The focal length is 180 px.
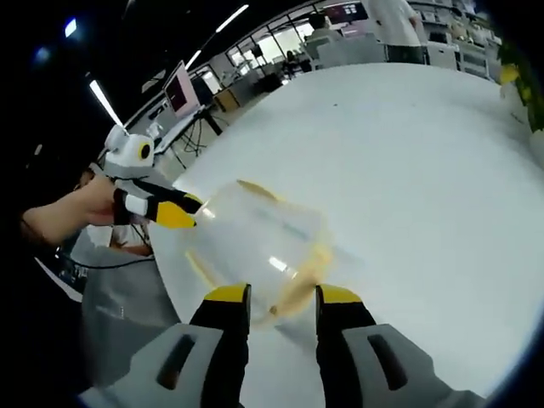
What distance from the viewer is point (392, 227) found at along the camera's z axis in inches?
6.90

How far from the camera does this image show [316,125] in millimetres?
392

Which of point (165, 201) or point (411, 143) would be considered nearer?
point (165, 201)

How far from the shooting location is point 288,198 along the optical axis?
0.281 metres

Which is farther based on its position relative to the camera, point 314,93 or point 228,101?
point 228,101

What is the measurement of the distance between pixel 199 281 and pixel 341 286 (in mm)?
217

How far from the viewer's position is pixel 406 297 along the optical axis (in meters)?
0.124

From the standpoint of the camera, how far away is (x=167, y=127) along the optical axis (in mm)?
4276

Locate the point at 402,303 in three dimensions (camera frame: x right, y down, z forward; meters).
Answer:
(0.118, 0.092, 0.123)

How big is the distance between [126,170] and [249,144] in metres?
0.360

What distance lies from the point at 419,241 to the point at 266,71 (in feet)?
17.359

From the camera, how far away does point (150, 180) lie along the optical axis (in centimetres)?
23.2

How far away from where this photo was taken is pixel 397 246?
0.523ft

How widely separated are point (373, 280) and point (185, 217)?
0.214 meters

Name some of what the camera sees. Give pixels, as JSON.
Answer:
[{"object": "grey mesh chair", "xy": [115, 311]}, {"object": "container", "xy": [260, 252]}]

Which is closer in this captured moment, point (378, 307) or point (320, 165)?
point (378, 307)

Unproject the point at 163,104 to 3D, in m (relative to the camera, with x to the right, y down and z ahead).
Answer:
(-3.552, -3.185, 4.056)

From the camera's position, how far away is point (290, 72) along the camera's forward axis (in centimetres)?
380.7
